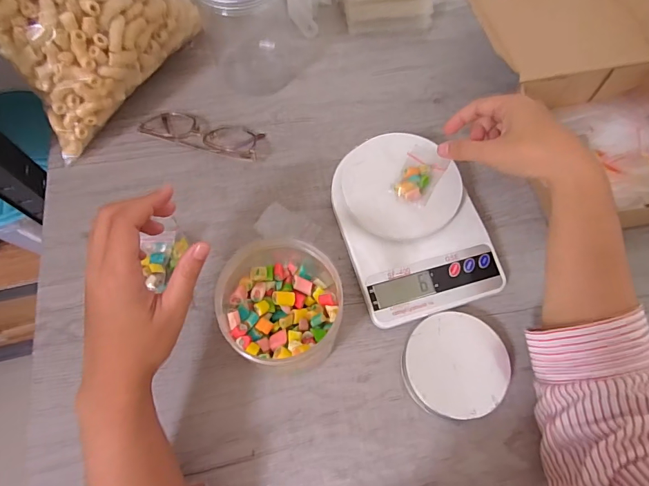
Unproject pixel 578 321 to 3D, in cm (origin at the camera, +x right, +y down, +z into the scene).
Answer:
(18.3, 5.6, 29.2)

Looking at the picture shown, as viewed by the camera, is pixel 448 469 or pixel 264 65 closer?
pixel 448 469

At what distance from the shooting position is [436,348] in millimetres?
347

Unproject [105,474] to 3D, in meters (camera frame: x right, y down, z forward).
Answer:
(-0.139, 0.147, 0.258)

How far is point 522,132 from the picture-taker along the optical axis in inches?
12.02

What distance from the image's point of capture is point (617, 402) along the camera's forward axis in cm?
26.7

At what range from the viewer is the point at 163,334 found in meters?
0.263

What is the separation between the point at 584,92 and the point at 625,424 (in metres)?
0.354

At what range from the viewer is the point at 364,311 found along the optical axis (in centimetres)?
37.2

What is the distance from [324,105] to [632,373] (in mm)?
376

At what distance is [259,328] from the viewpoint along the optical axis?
0.320 m

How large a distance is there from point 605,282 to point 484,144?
134 mm

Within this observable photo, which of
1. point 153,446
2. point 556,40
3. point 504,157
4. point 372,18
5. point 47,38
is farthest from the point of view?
point 372,18

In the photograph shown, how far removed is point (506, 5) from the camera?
478 mm

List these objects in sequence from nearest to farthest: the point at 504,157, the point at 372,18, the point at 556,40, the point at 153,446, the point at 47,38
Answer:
the point at 153,446 → the point at 504,157 → the point at 47,38 → the point at 556,40 → the point at 372,18

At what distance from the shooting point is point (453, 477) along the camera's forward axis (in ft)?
1.069

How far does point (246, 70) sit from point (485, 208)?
0.314 m

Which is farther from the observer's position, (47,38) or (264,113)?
(264,113)

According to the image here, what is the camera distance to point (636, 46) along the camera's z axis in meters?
0.427

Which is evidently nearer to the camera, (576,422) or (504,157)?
(576,422)

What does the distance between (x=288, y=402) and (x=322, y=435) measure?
38 mm

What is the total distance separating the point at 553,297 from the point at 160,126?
422 mm

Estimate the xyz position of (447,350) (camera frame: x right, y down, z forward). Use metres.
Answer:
(0.104, 0.091, 0.346)
